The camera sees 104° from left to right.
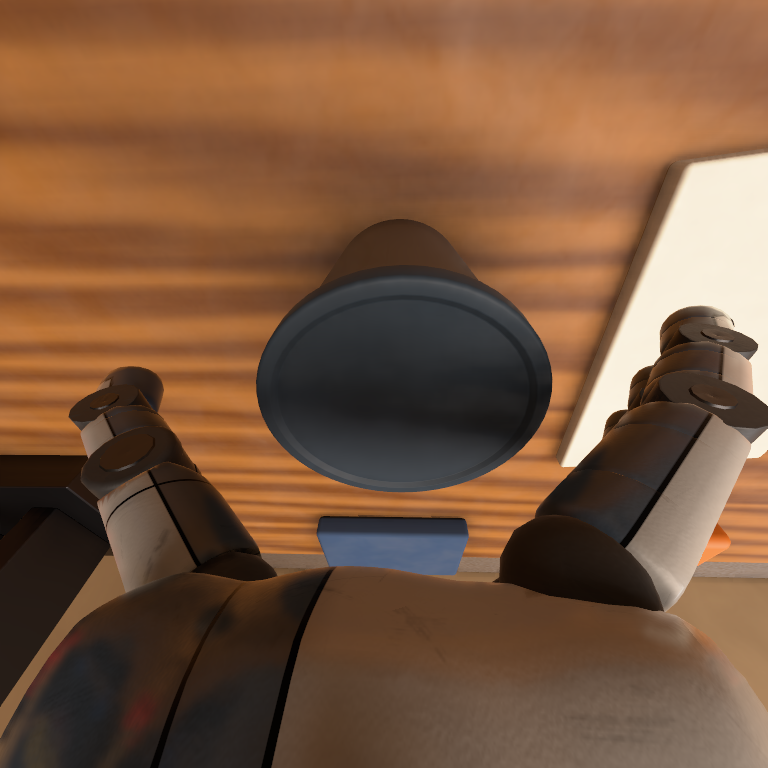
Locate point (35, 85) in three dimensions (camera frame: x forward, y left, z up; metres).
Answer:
(0.143, 0.166, 0.142)

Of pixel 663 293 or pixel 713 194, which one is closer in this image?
pixel 713 194

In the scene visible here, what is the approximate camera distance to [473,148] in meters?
0.153

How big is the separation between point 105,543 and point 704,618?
3.684m

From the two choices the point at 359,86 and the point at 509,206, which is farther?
the point at 509,206

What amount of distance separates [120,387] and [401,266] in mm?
107

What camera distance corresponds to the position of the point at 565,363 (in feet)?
0.778

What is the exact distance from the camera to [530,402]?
0.105 metres

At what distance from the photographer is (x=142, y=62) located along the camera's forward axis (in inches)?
5.38

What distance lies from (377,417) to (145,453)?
0.070m

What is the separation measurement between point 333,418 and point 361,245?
8.0 centimetres

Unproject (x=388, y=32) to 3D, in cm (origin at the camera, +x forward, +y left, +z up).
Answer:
(12.9, -0.2, 15.2)

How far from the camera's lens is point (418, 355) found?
0.308ft

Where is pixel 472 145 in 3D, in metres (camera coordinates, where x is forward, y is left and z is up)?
(0.152, -0.045, 0.122)

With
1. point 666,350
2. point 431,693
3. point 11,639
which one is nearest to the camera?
point 431,693

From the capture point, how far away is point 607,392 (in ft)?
0.773

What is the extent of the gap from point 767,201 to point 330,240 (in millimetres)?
230

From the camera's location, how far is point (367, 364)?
97 millimetres

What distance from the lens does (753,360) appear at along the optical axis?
21.3 cm

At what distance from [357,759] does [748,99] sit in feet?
0.858

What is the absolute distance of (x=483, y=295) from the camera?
0.259ft

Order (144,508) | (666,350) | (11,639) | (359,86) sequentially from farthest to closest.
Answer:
(11,639) > (359,86) > (666,350) > (144,508)

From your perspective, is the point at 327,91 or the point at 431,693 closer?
the point at 431,693
